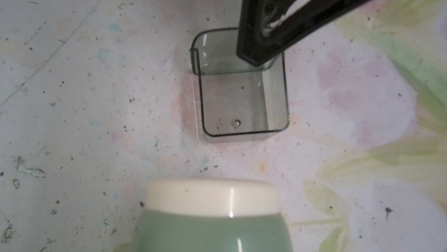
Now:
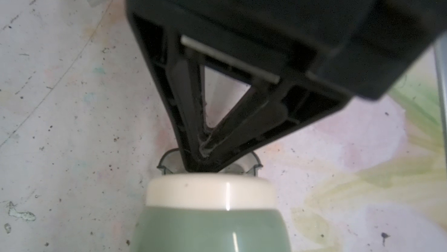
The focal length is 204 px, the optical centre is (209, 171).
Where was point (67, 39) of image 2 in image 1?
out of view
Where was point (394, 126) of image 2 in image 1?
[405, 107]
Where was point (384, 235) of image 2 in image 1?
[387, 210]
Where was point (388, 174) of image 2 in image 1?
[396, 153]
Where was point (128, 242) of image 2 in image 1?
[141, 204]
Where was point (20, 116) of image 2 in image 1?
[29, 68]
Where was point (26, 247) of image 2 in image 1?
[35, 204]
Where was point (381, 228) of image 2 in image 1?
[385, 203]
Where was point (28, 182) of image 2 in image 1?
[38, 138]
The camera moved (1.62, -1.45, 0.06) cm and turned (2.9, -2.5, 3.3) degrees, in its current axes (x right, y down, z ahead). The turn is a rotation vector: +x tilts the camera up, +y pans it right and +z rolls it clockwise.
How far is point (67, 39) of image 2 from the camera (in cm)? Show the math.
Match in image 1: out of view, so can't triangulate
Depth ~ 15.6 cm
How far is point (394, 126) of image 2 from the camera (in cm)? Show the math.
Match in image 1: (405, 107)
Lens distortion: small
With the camera's turn undone = (405, 107) rotated by (-2.9, 2.5, -3.3) degrees = (416, 104)
Disparity in x = 416 - 394 = 22 px
Pixels from centre = 416 - 209 = 207 px
Depth = (focal length * move right - pixels from centre * move ahead) / disparity = (204 * 1.62 - 207 * 0.06) / 22 = (330.48 - 12.42) / 22 = 318.06 / 22 = 14.5 cm
